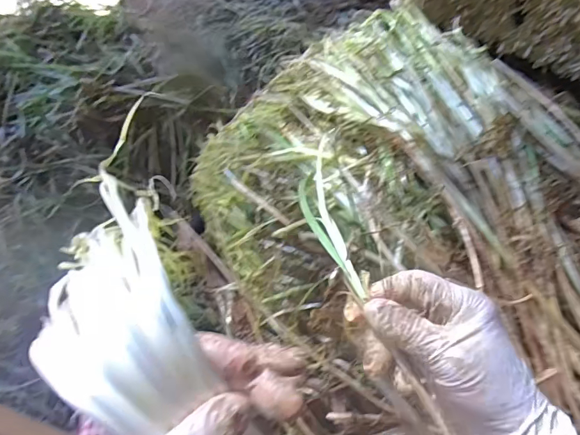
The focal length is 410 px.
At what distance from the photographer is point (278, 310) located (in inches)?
20.34

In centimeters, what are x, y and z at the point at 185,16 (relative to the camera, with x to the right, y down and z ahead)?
(-36.3, -69.8, 143.6)

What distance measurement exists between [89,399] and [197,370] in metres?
0.06

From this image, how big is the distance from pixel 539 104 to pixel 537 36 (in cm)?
65.0

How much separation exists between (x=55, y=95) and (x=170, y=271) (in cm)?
59.8

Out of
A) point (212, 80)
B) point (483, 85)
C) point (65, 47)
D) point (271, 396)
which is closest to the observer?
point (271, 396)

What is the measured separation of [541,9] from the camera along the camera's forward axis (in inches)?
38.94

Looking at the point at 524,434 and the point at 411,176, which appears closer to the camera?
the point at 524,434

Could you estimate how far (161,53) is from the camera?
1012 millimetres

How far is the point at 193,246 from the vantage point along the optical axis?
0.63 m

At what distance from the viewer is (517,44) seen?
1.06 meters

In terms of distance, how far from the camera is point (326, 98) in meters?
0.59

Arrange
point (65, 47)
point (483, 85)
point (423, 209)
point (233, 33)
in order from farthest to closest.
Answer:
point (233, 33)
point (65, 47)
point (483, 85)
point (423, 209)

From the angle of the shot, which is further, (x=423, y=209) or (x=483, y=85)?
(x=483, y=85)

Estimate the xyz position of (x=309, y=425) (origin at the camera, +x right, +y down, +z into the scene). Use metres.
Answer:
(0.022, 0.239, 0.473)

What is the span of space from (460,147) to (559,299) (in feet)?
0.60

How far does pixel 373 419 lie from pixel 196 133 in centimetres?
72.2

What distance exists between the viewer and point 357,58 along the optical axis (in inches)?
23.89

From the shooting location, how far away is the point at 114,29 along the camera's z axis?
3.448ft

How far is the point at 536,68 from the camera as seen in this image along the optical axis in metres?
1.08

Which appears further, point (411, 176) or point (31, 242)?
point (31, 242)

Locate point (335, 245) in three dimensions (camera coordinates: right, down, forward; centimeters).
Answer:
(3.3, 2.1, 30.3)

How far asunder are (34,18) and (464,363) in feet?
3.82
